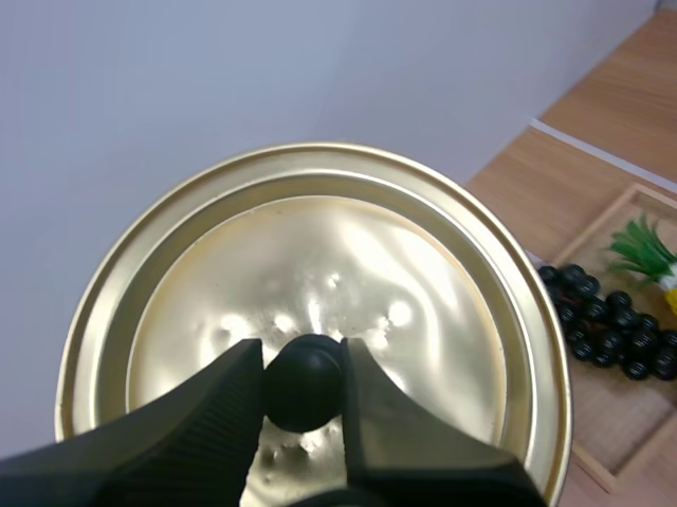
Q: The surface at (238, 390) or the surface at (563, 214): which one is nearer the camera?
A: The surface at (238, 390).
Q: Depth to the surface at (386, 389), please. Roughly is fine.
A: Approximately 86 millimetres.
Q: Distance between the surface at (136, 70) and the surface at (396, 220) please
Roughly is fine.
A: Approximately 165 millimetres.
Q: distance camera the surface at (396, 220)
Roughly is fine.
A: Approximately 153 millimetres.
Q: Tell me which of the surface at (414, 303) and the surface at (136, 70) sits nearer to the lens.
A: The surface at (414, 303).
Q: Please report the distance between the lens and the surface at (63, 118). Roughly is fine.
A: Approximately 206 millimetres.
